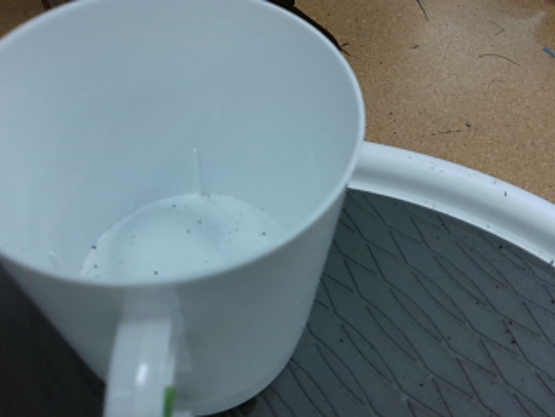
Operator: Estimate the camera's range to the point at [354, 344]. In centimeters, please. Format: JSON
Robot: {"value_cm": 15.4}
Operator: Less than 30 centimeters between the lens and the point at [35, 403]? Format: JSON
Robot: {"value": true}
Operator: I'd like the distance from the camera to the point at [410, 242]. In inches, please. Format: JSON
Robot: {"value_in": 6.9}
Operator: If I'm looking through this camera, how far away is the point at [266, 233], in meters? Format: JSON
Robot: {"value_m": 0.160}
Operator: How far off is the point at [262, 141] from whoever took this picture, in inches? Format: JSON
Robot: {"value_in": 5.6}
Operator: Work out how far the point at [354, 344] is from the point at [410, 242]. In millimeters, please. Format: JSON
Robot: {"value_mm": 42}
